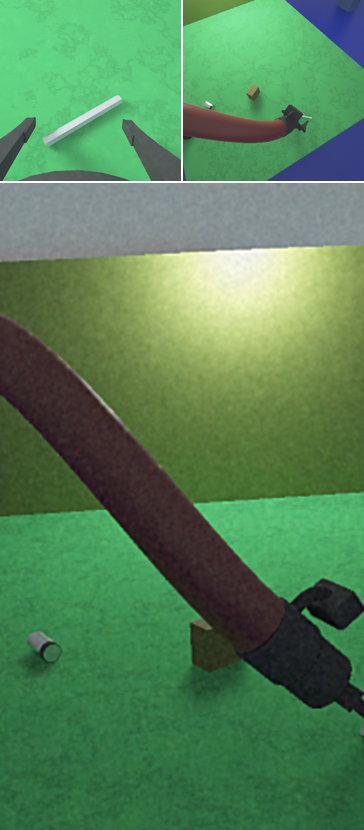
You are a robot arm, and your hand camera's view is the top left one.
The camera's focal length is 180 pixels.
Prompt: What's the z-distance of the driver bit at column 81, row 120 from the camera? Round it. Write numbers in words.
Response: Six inches.

